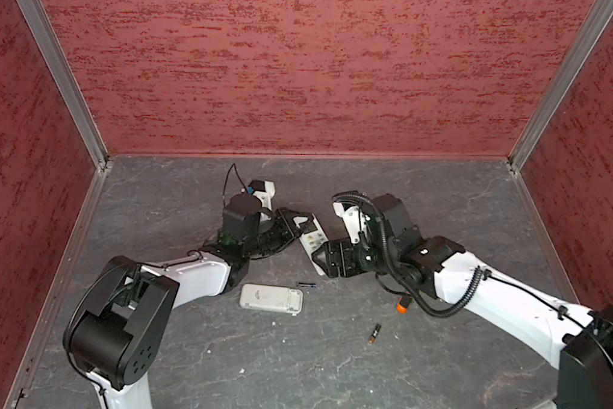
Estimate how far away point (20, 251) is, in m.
0.906
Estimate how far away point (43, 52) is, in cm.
98.8
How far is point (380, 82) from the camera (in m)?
1.080
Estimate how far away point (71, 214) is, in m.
1.132
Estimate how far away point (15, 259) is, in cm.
89.3
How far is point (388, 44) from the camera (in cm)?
99.4
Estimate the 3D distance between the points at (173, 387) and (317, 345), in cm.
29.2
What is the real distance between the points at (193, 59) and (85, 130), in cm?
39.7
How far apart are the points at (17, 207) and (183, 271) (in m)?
0.527
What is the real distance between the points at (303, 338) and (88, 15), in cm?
83.4
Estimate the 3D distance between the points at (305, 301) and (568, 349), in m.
0.571
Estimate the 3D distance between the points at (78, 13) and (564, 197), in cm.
121.6
